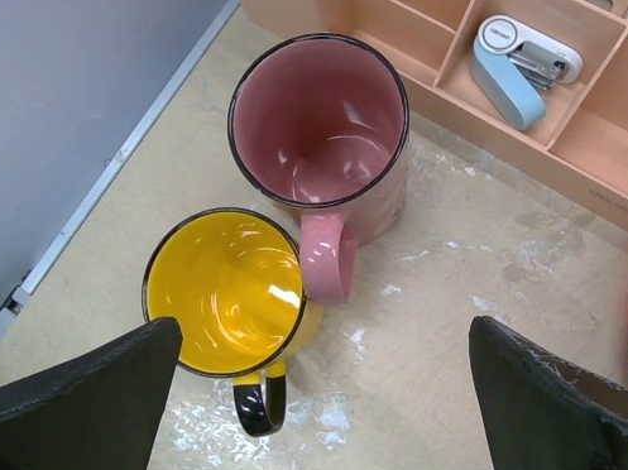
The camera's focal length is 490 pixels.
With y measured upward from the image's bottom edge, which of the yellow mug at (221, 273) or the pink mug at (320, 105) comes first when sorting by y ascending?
the yellow mug
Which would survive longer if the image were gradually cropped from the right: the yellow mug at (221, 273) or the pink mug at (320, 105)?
the yellow mug
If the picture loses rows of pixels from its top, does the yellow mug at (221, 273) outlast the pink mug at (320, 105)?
yes
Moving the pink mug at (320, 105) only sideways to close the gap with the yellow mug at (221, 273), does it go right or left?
left
